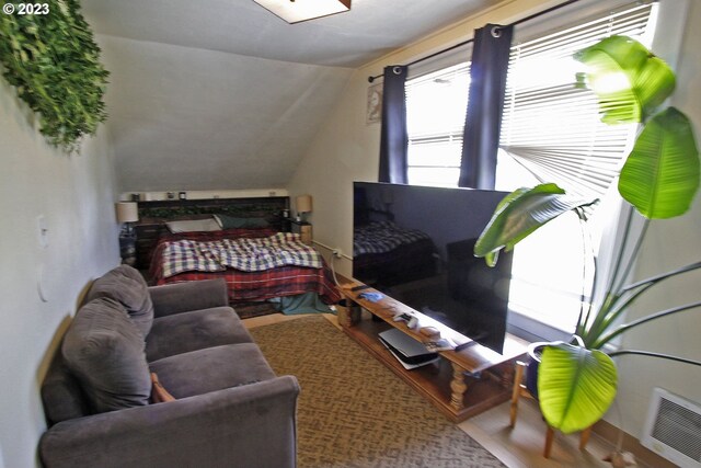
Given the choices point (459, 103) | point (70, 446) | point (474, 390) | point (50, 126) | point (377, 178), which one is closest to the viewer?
point (70, 446)

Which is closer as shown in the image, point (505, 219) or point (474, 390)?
point (505, 219)

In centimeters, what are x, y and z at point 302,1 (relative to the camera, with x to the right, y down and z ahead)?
(-22, -108, 158)

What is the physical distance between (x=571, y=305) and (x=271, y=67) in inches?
129

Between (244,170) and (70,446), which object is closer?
(70,446)

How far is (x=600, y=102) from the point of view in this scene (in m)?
1.50

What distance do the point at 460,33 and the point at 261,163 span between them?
3308 millimetres

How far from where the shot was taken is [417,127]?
2977mm

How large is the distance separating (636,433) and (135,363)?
2.33 m

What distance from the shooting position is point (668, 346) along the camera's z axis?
1574mm

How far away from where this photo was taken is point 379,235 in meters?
2.62

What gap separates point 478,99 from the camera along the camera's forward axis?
2.22 meters

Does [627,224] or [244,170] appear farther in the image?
[244,170]

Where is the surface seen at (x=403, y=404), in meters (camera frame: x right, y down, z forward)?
(0.33, 1.06, 2.10)

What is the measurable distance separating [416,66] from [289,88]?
1.53 metres

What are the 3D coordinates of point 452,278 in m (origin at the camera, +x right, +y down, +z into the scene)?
(0.61, 0.27, 2.04)

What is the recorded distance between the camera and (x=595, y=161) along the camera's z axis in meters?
1.79

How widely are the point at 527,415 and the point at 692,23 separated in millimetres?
2084

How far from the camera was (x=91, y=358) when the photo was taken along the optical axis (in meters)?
1.19

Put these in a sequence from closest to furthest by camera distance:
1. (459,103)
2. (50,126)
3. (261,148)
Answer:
(50,126) → (459,103) → (261,148)

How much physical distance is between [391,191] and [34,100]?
1896 mm

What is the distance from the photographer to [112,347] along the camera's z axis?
4.02 feet

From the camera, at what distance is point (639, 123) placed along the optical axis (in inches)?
57.3
